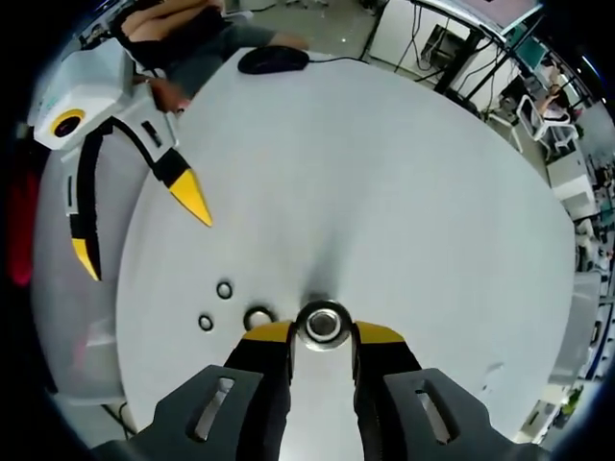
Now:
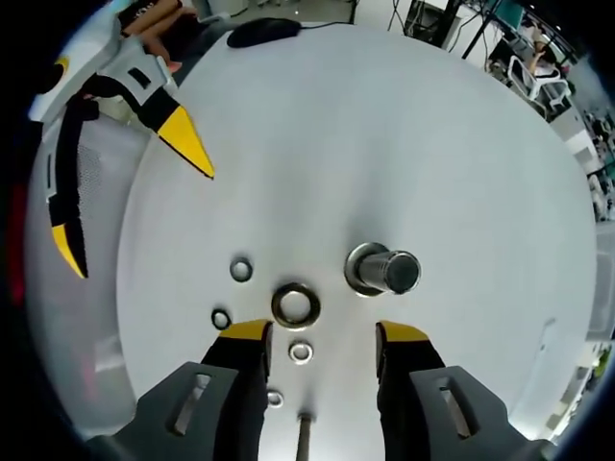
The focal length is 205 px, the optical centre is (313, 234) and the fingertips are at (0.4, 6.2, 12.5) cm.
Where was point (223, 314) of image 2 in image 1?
[207, 319]
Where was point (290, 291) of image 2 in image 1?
[258, 312]
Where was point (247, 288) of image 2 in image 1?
[227, 304]
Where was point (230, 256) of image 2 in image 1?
[216, 279]
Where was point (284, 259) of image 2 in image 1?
[258, 286]
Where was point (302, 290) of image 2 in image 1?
[267, 313]
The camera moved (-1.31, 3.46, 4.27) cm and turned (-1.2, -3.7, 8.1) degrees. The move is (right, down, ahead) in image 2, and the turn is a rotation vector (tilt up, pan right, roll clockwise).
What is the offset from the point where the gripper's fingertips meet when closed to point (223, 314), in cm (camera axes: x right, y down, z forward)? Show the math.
Match in image 1: (207, 319)
Lens distortion: too large to triangulate
Depth ≈ 13.8 cm
Right of the camera ≈ -6.9 cm
Down from the camera ≈ 6.1 cm
From the fingertips = (right, down, depth) - fingertips = (-6.9, 6.1, 13.8) - (0.4, 6.2, 12.5) = (-7.3, -0.1, 1.3) cm
Between the fingers? no
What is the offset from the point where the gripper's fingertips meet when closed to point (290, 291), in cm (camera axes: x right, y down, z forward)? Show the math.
Match in image 1: (258, 312)
Lens distortion: too large to triangulate
Depth ≈ 13.9 cm
Right of the camera = (x - centre x) * depth / focal length = (290 - 313) * 13.9 / 205 = -1.6 cm
Down from the camera = (y - centre y) * depth / focal length = (291 - 234) * 13.9 / 205 = 3.9 cm
From the fingertips = (right, down, depth) - fingertips = (-1.6, 3.9, 13.9) - (0.4, 6.2, 12.5) = (-2.0, -2.3, 1.4) cm
Between the fingers? no
